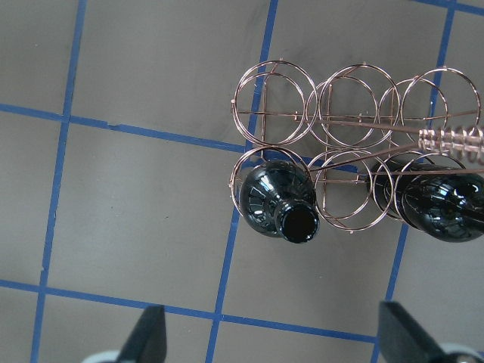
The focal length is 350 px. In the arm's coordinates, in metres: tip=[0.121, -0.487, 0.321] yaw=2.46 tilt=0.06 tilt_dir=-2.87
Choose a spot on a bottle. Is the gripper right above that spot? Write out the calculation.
Bottle: pixel (277, 193)
Where the gripper would land: (246, 213)
Offset right in the picture ≈ 0.021 m
Offset up in the picture ≈ 0.043 m
Picture right, in the arm's axes = (cos(yaw), sin(yaw)) = (cos(2.46), sin(2.46)) = (-0.777, 0.630)
Picture up, in the arm's axes = (-sin(yaw), cos(yaw)) = (-0.630, -0.777)
Move = offset right × picture right + offset up × picture up = 0.021 × (-0.777, 0.630) + 0.043 × (-0.630, -0.777) = (-0.043, -0.020) m
Target = tip + move = (0.121, -0.487) + (-0.043, -0.020) = (0.078, -0.507) m
Length of the move = √((-0.043)² + (-0.020)²) = 0.047 m
Lined up (within 0.02 m)? 0.047 ≥ 0.02, so no
